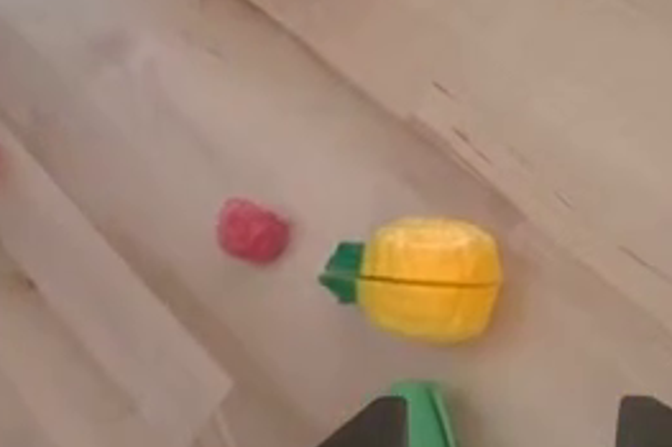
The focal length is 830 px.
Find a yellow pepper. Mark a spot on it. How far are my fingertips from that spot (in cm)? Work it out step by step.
Where the fingertips would meet: pixel (526, 422), depth: about 10.9 cm
Yellow pepper: pixel (420, 277), depth: about 30.2 cm
Forward = object depth - fingertip depth = 30.2 - 10.9 = 19.3 cm
Right of the fingertips: about -2.0 cm
Down from the fingertips: about -2.0 cm
Total distance = sqrt(forward^2 + right^2 + down^2) = sqrt(19.3^2 + (-2.0)^2 + (-2.0)^2) = 19.5 cm
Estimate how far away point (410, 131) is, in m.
0.362
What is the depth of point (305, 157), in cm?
38.0
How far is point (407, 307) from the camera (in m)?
0.304
